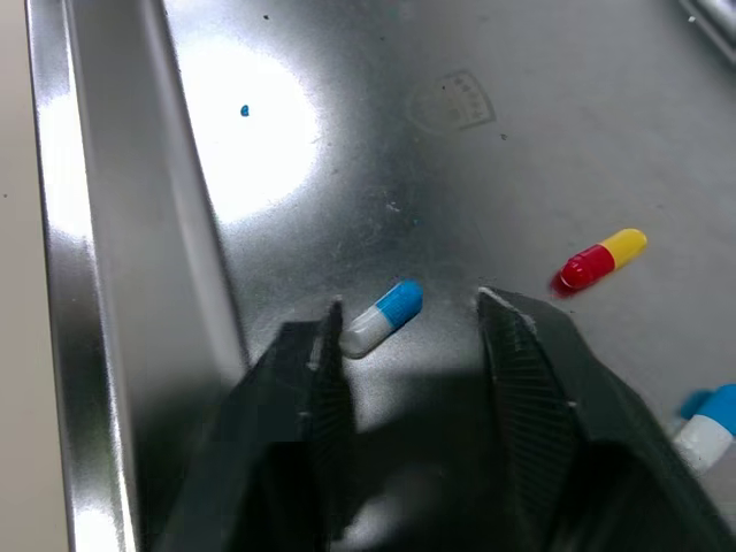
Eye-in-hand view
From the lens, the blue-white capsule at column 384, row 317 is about 10.1 centimetres away.
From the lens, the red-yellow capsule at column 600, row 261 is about 10.4 centimetres away.
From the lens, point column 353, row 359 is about 10.1 centimetres away.
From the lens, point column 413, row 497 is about 8.5 centimetres away.
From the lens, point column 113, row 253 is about 9.2 centimetres away.
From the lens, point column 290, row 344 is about 7.7 centimetres away.
